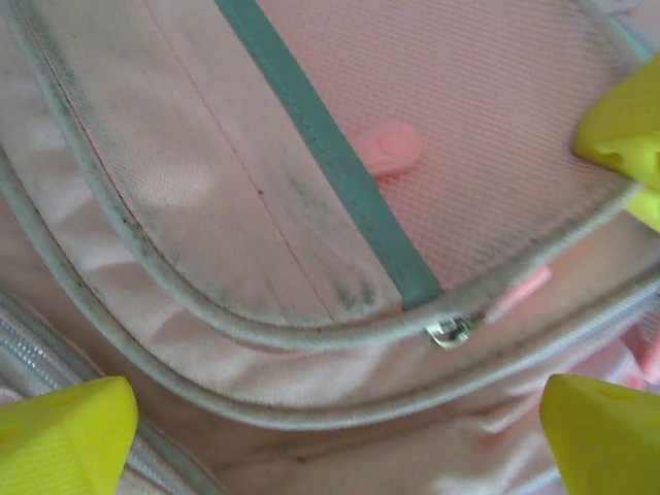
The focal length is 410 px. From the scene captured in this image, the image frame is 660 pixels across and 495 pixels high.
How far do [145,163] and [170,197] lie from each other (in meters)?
0.011

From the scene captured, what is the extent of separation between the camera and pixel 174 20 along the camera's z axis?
0.118 m

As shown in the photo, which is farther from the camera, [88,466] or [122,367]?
[122,367]

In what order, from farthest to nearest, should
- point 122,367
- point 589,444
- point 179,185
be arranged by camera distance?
1. point 122,367
2. point 179,185
3. point 589,444

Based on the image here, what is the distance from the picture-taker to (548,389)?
0.093 metres

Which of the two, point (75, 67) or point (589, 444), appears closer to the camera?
point (589, 444)

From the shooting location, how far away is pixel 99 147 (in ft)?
0.332

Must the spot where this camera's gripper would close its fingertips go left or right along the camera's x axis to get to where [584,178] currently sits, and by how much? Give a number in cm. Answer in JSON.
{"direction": "right", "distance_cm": 6.9}

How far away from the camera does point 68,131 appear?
10.0 cm

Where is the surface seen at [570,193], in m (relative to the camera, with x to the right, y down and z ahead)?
(0.066, -0.014, 0.111)

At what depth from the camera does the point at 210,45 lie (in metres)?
0.118

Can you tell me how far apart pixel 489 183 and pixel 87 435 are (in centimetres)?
11.4

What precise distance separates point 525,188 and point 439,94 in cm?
4.0

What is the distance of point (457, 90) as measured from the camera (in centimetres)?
12.8

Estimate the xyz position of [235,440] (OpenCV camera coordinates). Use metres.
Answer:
(-0.030, 0.062, 0.128)

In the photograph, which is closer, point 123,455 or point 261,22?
point 123,455

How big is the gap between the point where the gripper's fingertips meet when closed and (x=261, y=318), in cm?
2.5

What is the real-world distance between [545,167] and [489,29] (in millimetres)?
54

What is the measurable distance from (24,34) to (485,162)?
0.436ft

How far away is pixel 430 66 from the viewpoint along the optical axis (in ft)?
0.431

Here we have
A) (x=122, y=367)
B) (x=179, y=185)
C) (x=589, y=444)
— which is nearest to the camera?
(x=589, y=444)

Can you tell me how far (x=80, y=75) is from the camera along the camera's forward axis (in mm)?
108

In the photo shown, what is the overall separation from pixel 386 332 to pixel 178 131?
75 millimetres

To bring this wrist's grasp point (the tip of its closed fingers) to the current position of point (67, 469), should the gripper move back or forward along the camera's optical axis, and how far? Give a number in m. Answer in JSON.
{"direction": "back", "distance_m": 0.021}

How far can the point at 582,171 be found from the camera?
113 millimetres

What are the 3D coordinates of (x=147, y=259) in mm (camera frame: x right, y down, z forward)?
(-42, 3, 94)

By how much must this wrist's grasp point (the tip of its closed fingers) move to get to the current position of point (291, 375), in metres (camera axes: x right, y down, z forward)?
(-0.012, 0.001, 0.017)
